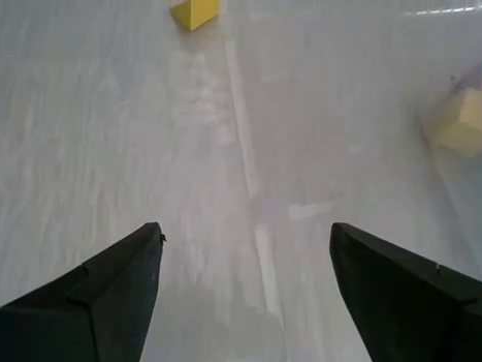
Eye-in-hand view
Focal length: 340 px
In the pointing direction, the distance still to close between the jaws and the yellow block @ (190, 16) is 19.4 cm.
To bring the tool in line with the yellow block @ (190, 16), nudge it left.
